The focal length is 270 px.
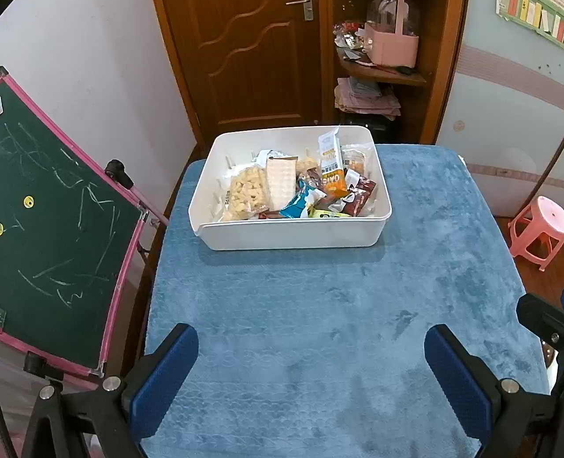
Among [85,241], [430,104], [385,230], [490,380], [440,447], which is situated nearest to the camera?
[490,380]

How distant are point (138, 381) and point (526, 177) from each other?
160.3 centimetres

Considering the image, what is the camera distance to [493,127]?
807mm

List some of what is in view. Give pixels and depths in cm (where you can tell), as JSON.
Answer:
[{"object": "green chalkboard", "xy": [32, 224]}, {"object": "white bin", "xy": [292, 231], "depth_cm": 41.0}, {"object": "blue-cloth table", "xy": [332, 312], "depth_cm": 38.3}, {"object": "wooden door", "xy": [249, 34], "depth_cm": 119.4}]

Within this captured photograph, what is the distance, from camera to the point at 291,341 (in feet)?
1.20

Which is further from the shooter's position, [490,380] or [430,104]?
[430,104]

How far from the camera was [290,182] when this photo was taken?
0.48 m

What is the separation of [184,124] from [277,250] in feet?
4.85

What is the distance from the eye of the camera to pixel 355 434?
27.1 cm

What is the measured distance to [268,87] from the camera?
1.47 metres

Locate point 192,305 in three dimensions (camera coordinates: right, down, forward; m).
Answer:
(-0.149, 0.124, 0.419)

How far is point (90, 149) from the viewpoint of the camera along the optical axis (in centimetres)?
83.3

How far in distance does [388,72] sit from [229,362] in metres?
1.03

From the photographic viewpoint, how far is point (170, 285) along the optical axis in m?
0.45

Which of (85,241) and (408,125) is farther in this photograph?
(408,125)

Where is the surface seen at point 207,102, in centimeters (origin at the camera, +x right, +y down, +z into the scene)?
(-48.8, -80.8, 156.0)

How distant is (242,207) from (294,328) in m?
0.21

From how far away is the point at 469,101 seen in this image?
29.46 inches
